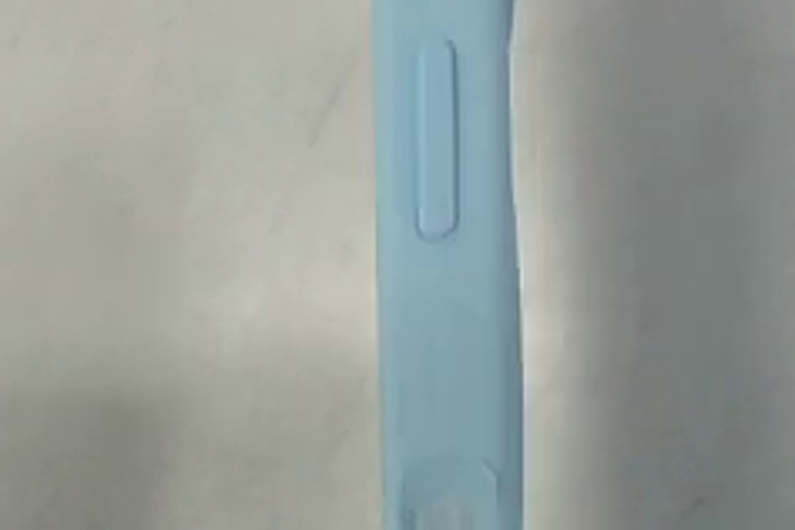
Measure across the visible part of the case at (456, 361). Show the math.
Physical span: about 1.0 cm
Opposite edges: (380, 363), (517, 361)
Span in the image = sqrt((517 - 380)^2 + (363 - 361)^2) = 137 px
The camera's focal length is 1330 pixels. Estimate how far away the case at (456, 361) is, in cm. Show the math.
Depth = focal length * physical span / span in the image = 1330 * 1.0 / 137 = 9.7 cm
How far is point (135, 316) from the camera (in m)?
0.243
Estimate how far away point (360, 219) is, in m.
0.224
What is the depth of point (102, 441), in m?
0.248
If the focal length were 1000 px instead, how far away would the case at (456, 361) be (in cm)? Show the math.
Depth = focal length * physical span / span in the image = 1000 * 1.0 / 137 = 7.3 cm
